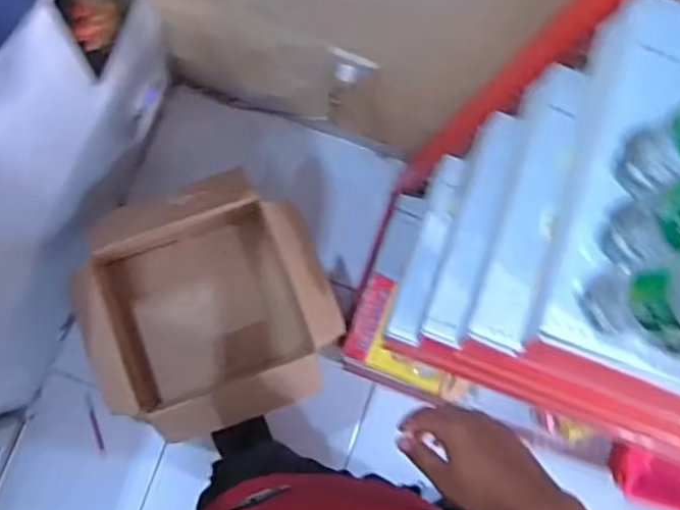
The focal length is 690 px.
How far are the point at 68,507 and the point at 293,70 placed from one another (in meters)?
1.036

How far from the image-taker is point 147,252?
1.209 meters

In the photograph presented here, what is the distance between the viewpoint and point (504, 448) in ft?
1.990

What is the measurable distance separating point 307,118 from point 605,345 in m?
1.121

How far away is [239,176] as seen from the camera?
1.250m

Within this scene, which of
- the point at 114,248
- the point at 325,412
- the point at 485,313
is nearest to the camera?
the point at 485,313

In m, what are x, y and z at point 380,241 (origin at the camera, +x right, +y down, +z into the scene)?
(0.092, -0.031, 1.575)

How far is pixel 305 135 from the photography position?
5.374 ft

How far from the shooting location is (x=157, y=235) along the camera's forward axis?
120.8 cm

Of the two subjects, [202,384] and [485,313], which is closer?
[485,313]

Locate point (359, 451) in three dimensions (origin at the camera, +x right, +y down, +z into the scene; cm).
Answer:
(4.4, 44.7, 159.1)

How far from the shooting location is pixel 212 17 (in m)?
1.394

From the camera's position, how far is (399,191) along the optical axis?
1.579 metres

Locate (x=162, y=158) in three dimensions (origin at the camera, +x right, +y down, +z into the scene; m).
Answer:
(-0.410, -0.223, 1.590)

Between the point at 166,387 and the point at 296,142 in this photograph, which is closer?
the point at 166,387

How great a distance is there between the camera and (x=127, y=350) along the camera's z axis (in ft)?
3.778

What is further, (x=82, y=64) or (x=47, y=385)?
(x=47, y=385)

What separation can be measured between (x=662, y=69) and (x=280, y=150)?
1.111m

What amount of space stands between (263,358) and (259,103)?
2.103ft

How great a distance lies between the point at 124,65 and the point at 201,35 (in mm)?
285

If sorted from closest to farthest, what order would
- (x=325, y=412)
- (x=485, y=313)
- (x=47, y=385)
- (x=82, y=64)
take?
(x=485, y=313) < (x=82, y=64) < (x=47, y=385) < (x=325, y=412)

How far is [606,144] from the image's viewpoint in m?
0.614

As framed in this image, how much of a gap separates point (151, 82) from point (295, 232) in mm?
496
